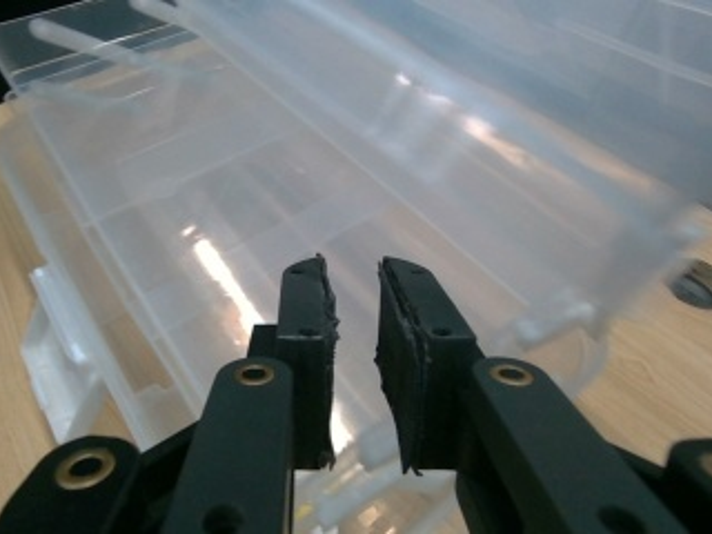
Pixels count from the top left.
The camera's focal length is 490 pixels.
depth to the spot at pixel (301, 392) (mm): 79
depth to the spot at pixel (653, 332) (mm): 338
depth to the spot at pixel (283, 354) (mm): 78
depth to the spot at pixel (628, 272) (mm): 342
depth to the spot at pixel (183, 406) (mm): 282
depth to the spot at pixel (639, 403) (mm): 305
